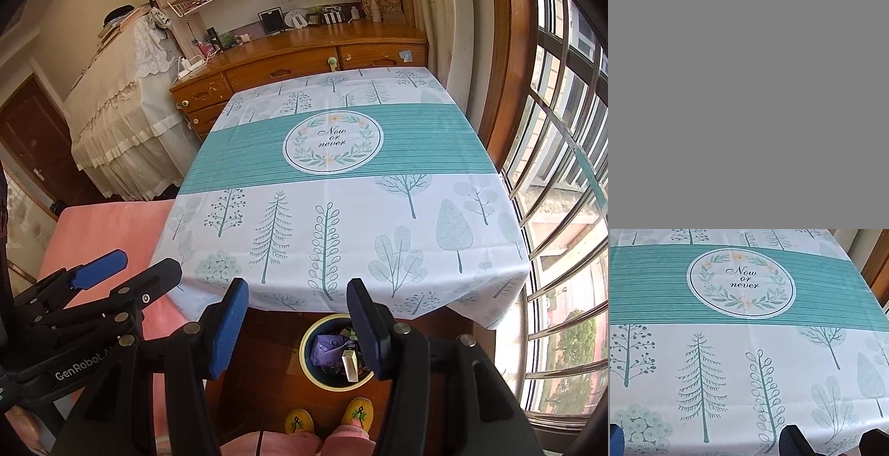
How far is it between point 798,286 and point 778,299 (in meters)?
0.068

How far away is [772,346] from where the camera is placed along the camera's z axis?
40.0cm

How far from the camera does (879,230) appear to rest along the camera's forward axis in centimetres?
75.3

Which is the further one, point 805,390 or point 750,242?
point 750,242

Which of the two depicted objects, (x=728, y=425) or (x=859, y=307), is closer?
(x=728, y=425)

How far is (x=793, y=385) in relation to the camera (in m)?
0.366

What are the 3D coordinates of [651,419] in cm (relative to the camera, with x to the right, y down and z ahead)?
(-11.9, 9.5, 29.3)

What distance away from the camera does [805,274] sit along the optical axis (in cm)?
54.4

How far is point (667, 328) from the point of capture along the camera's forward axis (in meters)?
0.383

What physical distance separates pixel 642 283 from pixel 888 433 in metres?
0.524

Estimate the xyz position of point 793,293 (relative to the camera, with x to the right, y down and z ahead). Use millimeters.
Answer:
(86, -94, 492)

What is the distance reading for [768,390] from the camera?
35.3cm

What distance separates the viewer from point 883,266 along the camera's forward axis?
775mm

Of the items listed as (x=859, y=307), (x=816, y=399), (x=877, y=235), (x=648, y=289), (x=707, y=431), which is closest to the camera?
(x=707, y=431)

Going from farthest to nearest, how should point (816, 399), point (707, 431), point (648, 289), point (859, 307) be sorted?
point (859, 307) → point (648, 289) → point (816, 399) → point (707, 431)

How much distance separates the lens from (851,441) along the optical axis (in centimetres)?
38.0

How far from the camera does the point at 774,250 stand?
578 millimetres

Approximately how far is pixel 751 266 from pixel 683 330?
221 millimetres

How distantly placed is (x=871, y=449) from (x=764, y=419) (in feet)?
0.680

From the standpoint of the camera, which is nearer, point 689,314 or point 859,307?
point 689,314

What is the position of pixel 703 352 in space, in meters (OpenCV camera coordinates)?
(-0.065, 0.015, 0.368)

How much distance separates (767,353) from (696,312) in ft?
0.436
